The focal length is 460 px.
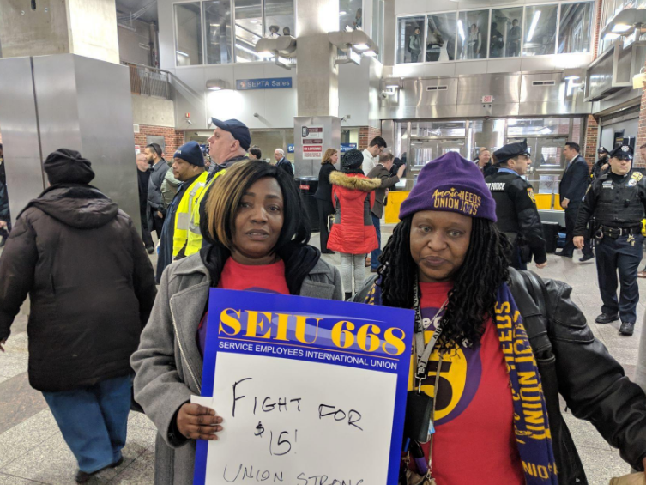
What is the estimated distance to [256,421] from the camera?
117 centimetres

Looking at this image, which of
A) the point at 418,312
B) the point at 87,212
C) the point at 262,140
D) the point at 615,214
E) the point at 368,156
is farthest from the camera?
the point at 262,140

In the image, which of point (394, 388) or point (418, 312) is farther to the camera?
point (418, 312)

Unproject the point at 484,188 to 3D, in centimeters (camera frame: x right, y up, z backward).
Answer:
(46, 15, -131)

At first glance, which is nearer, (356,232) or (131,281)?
(131,281)

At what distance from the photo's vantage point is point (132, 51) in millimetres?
20366

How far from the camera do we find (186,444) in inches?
52.7

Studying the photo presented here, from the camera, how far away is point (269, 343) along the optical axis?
1175mm

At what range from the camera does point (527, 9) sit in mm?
14842

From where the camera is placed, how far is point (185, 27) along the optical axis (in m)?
17.4

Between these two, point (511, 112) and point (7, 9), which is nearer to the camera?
point (7, 9)

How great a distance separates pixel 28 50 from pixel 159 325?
427cm

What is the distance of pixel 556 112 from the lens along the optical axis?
14.5m

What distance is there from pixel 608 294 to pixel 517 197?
181 centimetres

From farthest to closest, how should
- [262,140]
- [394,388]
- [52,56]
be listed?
[262,140] → [52,56] → [394,388]

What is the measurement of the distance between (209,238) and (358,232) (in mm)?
4248

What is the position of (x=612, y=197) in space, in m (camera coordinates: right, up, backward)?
(3.18, 0.50, -5.06)

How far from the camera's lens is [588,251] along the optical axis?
27.1 feet

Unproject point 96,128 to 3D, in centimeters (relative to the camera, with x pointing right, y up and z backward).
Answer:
(-211, 106, -426)

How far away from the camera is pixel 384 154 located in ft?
26.0

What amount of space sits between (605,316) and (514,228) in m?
1.74

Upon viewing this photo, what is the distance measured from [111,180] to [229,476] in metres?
3.83

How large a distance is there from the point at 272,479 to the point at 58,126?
13.9 feet
